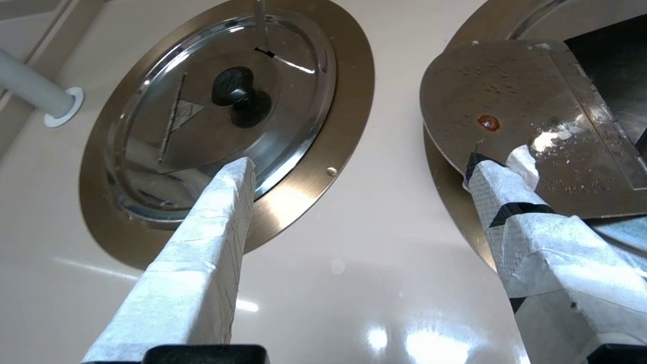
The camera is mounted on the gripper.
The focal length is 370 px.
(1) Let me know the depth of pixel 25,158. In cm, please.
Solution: 42.9
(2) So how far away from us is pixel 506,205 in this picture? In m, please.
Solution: 0.095
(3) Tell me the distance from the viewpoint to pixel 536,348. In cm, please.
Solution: 8.2
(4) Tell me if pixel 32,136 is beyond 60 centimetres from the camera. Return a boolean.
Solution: false
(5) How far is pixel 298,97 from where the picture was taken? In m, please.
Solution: 0.304
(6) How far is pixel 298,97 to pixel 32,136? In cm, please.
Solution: 36.3
